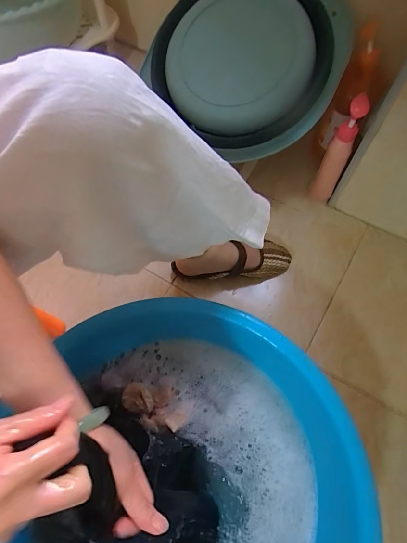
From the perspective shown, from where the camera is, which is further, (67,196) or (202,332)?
(202,332)

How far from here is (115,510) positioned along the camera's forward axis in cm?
29.9

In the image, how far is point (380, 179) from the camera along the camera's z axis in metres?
0.641

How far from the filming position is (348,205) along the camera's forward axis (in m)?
0.722

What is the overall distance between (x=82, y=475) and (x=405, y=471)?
1.783 ft

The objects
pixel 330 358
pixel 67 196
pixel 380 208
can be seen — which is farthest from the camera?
pixel 380 208

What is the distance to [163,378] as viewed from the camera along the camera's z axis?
545mm

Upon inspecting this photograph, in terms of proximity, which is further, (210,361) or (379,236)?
(379,236)

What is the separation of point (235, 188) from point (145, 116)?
12.0cm

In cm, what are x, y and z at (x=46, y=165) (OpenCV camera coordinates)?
(-11.9, -8.1, 25.1)

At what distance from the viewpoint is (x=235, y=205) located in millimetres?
352

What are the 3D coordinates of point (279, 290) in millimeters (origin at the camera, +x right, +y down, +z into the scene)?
(156, 39, 676)

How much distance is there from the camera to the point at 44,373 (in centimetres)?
28.3

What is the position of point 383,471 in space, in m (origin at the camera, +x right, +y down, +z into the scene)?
(0.304, 0.337, 0.555)

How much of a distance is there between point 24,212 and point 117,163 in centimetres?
9.2

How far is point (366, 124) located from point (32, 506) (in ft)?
2.271

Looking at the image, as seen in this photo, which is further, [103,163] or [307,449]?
[307,449]

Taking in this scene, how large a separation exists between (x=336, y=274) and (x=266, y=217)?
358 millimetres

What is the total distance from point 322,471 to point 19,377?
431 mm

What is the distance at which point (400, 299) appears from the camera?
0.660 metres

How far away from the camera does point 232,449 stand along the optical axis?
0.500 meters

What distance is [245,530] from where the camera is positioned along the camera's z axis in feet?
1.520

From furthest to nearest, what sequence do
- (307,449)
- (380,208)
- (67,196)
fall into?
(380,208) > (307,449) > (67,196)
